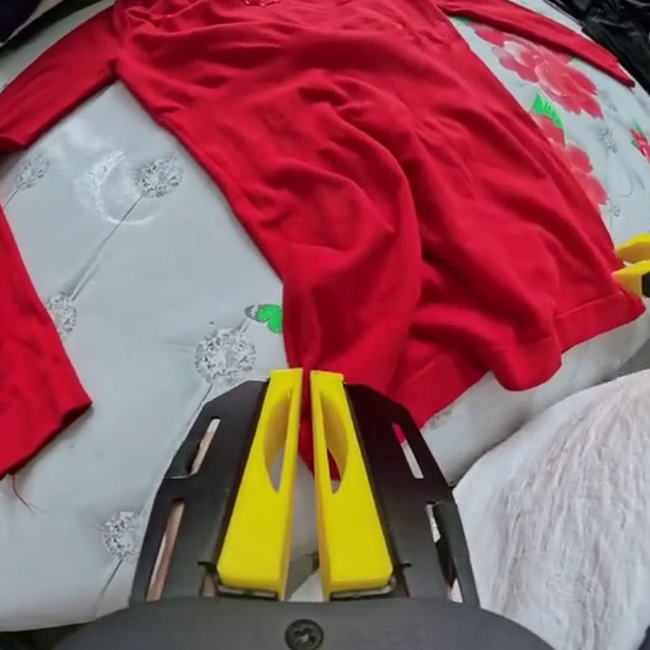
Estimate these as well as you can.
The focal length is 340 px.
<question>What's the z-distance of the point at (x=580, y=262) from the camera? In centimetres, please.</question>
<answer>Roughly 24.0 cm</answer>
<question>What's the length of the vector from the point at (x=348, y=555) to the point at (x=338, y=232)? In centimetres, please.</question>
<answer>Roughly 19.1 cm</answer>
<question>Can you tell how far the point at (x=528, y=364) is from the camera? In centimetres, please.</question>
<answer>Roughly 20.1 cm</answer>
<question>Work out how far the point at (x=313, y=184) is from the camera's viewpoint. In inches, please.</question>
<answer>Roughly 8.9 in</answer>
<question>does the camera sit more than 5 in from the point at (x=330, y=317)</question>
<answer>Yes</answer>
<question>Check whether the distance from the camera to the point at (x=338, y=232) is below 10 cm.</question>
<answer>No</answer>
